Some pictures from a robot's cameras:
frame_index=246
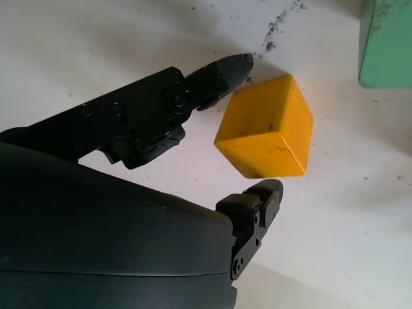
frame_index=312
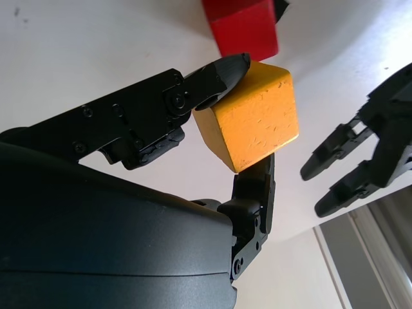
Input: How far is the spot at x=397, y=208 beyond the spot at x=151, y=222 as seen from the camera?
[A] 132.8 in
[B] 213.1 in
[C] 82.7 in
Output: [C] 82.7 in
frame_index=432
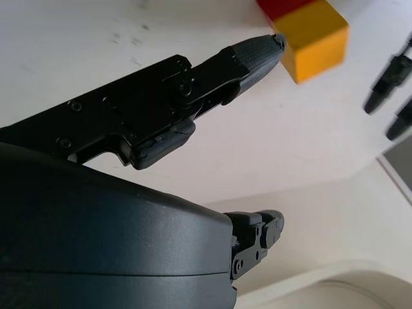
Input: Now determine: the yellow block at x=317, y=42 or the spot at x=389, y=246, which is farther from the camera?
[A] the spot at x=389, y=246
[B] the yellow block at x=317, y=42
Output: [A] the spot at x=389, y=246
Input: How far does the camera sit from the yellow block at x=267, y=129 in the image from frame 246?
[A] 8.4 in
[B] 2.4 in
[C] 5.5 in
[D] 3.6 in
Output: [C] 5.5 in
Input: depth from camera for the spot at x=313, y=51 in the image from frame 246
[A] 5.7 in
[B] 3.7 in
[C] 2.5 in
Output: [A] 5.7 in
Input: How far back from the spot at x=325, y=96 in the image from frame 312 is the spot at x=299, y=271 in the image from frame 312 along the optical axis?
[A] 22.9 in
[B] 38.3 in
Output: [B] 38.3 in
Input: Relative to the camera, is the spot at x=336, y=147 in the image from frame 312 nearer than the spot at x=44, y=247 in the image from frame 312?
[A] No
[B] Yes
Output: [A] No
